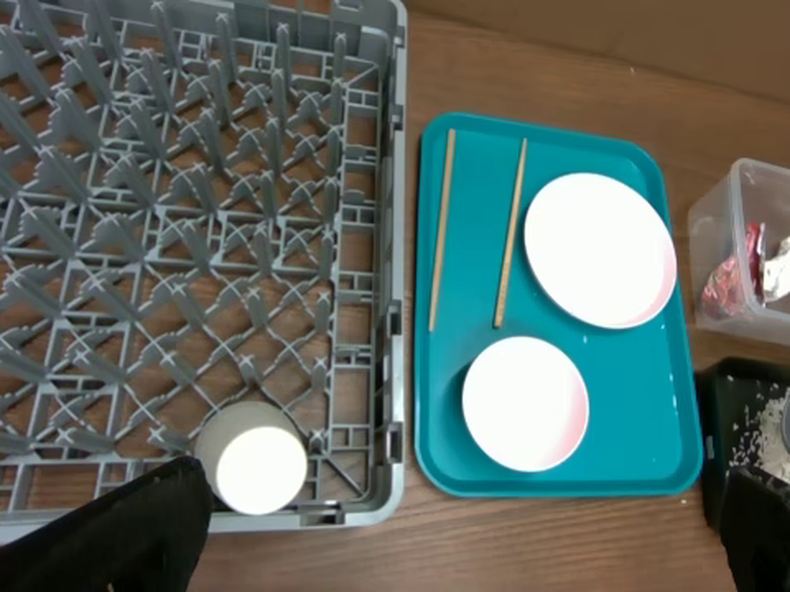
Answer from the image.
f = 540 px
**Question:** Please say distance from gripper finger tip until the round pale pink plate near (525, 402). No need to be exact.
**Answer:** 0.42 m

